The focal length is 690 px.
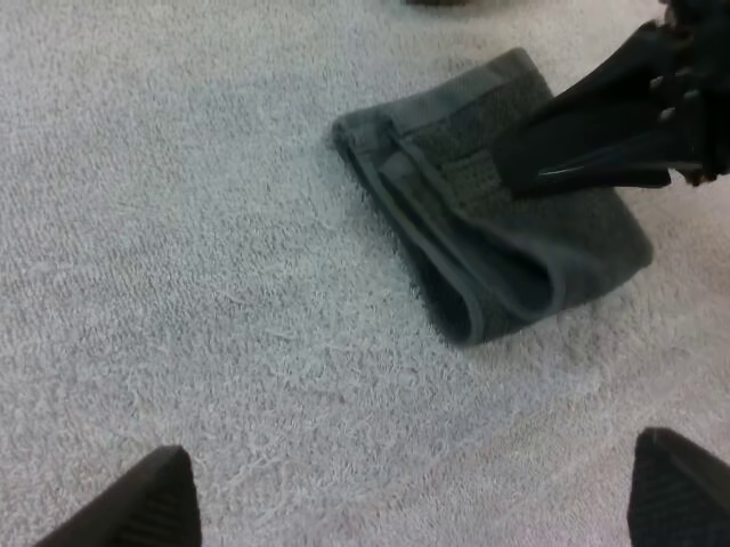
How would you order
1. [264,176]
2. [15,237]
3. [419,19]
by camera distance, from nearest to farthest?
[15,237] < [264,176] < [419,19]

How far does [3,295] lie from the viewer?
248 mm

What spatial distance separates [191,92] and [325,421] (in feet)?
0.521

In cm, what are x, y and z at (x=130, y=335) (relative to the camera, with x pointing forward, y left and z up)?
(26.3, 9.4, -1.9)

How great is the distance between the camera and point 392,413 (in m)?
0.303

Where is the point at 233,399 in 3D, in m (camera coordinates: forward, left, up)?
(0.272, 0.057, -0.045)

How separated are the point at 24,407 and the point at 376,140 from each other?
0.196 metres

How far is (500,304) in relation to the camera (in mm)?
325

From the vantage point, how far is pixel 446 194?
1.110ft

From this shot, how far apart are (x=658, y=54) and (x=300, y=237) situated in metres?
0.162

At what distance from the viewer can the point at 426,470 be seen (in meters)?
0.300

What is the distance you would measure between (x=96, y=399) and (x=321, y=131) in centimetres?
16.5

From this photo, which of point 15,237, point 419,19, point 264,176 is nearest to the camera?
point 15,237

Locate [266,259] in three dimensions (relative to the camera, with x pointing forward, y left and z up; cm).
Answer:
(30.2, 4.9, 1.1)

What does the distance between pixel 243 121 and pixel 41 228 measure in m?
0.104

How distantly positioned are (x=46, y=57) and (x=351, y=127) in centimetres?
13.7

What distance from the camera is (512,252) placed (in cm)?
33.5

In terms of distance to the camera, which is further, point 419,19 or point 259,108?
point 419,19

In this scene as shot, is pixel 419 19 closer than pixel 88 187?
No

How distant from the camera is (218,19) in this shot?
338 millimetres

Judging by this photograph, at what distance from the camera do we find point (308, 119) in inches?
13.42

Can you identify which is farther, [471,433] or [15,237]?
[471,433]

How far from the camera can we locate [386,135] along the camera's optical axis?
347 millimetres
